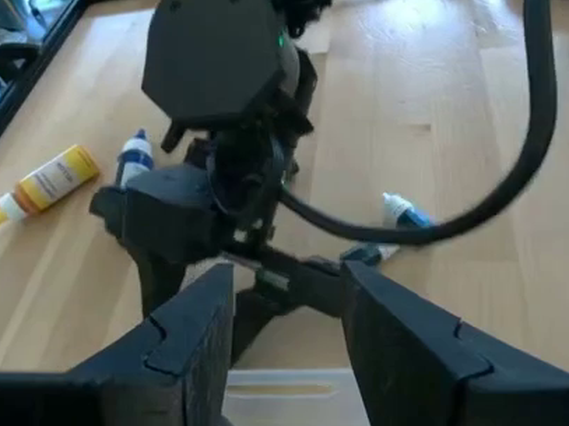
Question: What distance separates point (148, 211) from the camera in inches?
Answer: 8.7

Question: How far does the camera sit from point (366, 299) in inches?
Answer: 3.5

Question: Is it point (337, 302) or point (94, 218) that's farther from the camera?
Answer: point (94, 218)

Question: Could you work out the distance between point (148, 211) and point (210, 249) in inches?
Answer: 1.4

